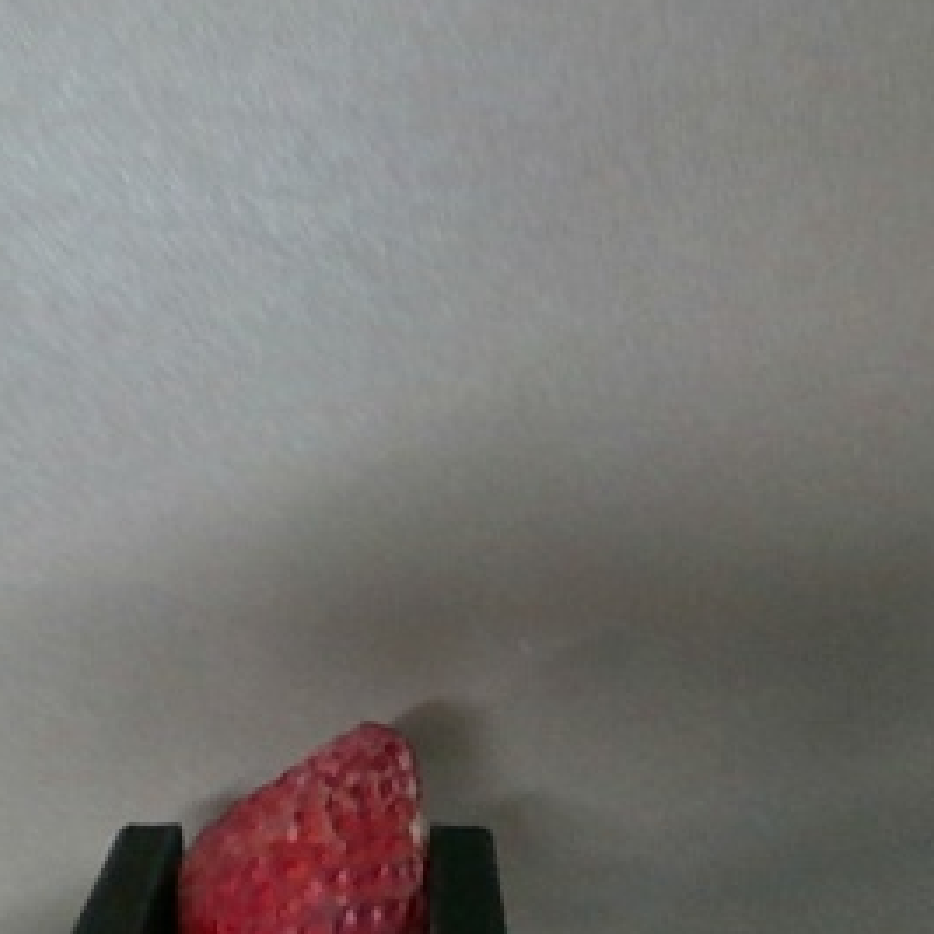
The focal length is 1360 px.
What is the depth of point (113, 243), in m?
0.171
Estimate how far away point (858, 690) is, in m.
0.170
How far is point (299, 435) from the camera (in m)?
0.171
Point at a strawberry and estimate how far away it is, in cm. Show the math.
Location: (309, 879)
Edge pixels: (180, 906), (425, 906)
Apparent span = 425 − 180 = 245 px
Physical span ≈ 2.5 cm
Depth = focal length × physical span ÷ apparent span = 1360 × 2.5 ÷ 245 = 13.9 cm
